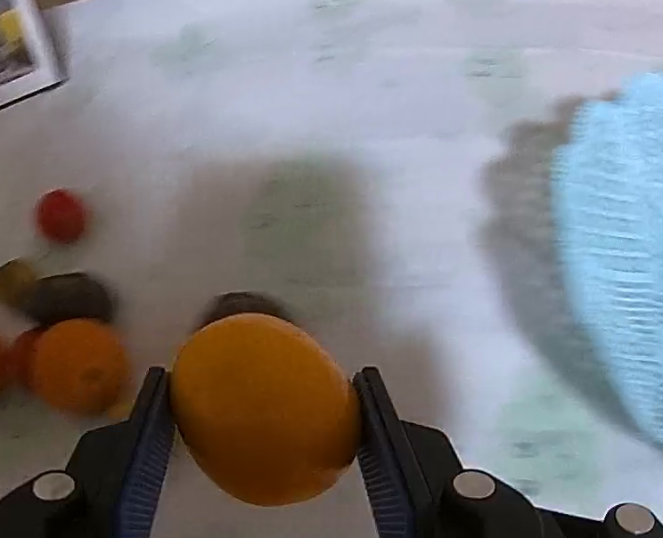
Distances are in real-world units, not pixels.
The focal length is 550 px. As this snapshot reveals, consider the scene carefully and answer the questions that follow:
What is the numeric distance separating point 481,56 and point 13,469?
347mm

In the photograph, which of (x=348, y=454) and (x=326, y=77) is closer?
(x=348, y=454)

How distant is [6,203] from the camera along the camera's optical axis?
0.985ft

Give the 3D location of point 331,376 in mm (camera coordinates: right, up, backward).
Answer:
(0, -21, -108)

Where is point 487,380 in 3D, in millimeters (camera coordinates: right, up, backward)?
(60, -42, -200)

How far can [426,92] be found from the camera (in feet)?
1.008

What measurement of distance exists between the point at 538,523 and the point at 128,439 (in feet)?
0.223

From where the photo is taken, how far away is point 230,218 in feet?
0.873

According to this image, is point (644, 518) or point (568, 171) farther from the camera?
point (568, 171)

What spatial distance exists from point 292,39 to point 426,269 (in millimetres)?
215

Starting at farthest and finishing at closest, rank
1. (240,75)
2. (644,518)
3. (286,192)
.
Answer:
(240,75) → (286,192) → (644,518)

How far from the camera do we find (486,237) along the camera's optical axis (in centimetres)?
24.0

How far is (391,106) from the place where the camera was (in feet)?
0.996

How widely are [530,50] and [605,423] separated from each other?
0.807 ft

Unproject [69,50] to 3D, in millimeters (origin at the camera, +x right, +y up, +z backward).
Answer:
(-225, 192, -412)

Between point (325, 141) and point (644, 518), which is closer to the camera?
point (644, 518)

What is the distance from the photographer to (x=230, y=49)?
1.198ft

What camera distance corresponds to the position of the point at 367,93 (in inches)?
12.32

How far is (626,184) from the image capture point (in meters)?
0.217

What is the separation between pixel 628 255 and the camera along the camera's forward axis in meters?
0.210

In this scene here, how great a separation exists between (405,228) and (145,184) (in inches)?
5.72

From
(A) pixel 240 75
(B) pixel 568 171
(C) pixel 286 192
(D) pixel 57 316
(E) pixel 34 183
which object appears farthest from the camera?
(A) pixel 240 75

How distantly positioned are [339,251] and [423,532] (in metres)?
0.180
